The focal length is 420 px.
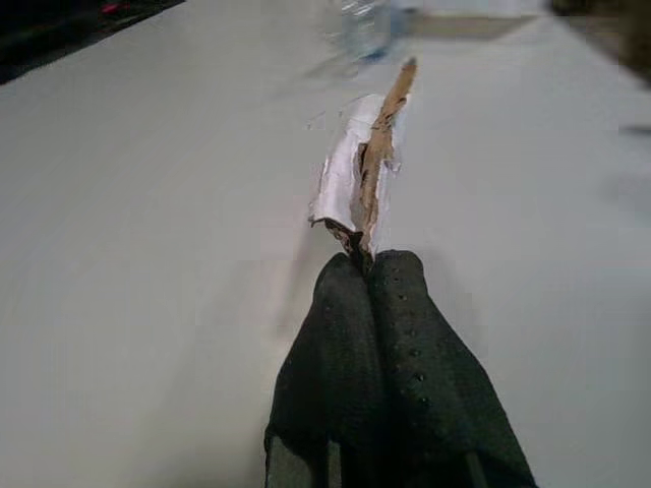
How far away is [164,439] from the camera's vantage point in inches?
4.99

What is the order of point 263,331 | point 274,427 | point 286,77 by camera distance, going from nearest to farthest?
point 274,427 → point 263,331 → point 286,77

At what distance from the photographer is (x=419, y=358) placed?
0.203 feet

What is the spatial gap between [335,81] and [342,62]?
5.1cm

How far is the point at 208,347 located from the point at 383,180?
9.0 centimetres

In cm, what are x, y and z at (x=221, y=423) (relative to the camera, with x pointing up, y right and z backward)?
(-5.7, -3.3, -12.8)

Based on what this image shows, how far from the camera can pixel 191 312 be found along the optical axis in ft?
0.549

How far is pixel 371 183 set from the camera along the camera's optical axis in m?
0.112

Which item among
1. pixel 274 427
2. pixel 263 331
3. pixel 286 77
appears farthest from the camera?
pixel 286 77

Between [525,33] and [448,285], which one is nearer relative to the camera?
[448,285]

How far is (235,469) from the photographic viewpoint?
117mm

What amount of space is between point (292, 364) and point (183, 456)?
82mm

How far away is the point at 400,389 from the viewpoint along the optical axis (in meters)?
0.059

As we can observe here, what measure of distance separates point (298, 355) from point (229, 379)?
8.5cm

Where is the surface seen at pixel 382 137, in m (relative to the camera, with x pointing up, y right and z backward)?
(0.032, 0.017, -0.125)

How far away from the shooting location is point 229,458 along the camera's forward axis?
0.391 ft

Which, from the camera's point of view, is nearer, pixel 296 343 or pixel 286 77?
pixel 296 343

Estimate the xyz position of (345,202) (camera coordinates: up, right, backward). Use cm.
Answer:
(1.0, 0.4, -10.8)

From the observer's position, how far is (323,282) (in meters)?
0.083

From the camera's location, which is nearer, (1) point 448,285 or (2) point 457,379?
(2) point 457,379

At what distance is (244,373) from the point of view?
0.140 meters
